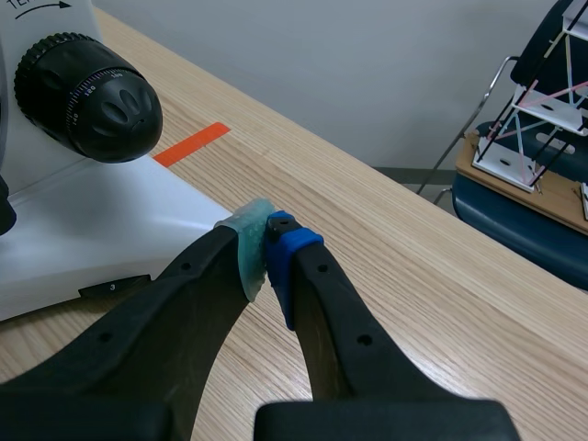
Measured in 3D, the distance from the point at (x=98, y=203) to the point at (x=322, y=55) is 985 mm.
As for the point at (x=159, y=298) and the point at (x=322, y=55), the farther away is the point at (x=322, y=55).
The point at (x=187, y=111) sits 400 mm from the camera.
